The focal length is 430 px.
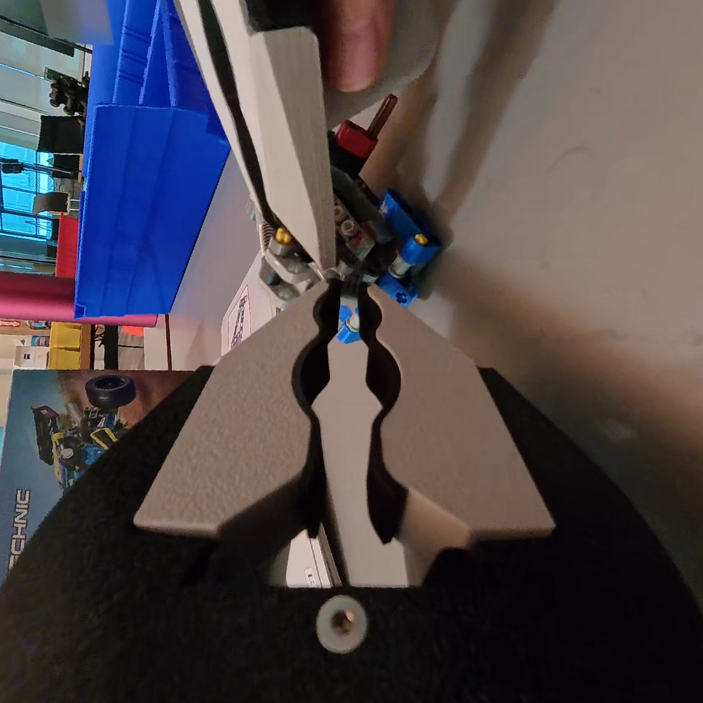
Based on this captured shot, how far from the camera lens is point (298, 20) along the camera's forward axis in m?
0.09

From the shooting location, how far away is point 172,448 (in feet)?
0.25

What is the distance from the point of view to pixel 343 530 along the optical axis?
0.20 m

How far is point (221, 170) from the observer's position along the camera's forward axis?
1.229 ft

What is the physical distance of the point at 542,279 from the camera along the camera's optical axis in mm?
121

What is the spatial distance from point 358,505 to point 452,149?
0.15 metres

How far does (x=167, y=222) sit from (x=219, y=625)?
0.42m

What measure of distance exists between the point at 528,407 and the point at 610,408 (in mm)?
32

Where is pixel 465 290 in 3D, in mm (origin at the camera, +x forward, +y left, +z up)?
(143, -38, 21)

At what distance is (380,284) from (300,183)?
0.181ft

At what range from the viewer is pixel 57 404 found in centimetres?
33.3

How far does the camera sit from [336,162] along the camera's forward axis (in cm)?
15.6

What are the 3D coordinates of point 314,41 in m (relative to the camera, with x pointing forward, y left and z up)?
(0.094, 0.009, 0.071)

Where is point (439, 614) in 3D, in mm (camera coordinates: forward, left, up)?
(53, -10, -31)

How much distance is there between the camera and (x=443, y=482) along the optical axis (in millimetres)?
73

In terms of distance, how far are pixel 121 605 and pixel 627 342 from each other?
0.367ft

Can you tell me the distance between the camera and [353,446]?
19.4cm

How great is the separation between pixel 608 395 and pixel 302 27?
0.11 metres
